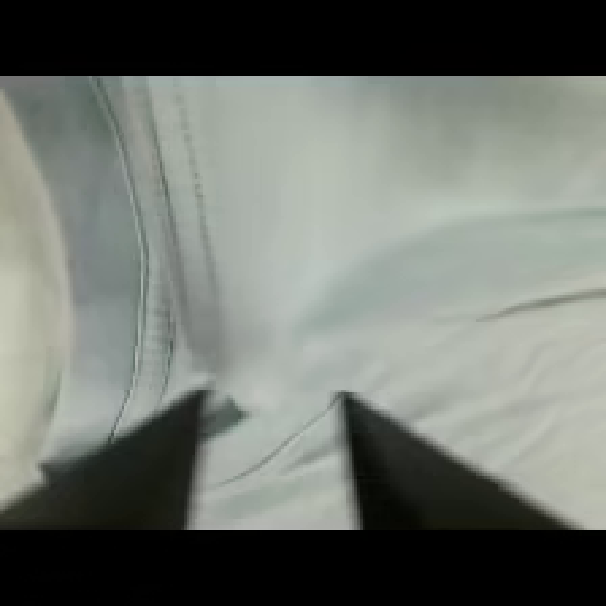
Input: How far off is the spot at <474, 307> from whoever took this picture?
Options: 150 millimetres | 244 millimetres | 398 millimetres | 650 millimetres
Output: 244 millimetres
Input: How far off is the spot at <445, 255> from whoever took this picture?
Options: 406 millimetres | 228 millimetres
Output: 228 millimetres
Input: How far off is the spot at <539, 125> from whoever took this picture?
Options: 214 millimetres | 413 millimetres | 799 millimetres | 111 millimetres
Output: 214 millimetres
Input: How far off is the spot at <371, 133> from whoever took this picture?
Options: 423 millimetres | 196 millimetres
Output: 196 millimetres
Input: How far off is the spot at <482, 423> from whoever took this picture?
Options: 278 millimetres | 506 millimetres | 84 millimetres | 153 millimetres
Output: 278 millimetres
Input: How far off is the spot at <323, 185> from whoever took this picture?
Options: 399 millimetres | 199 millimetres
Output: 199 millimetres
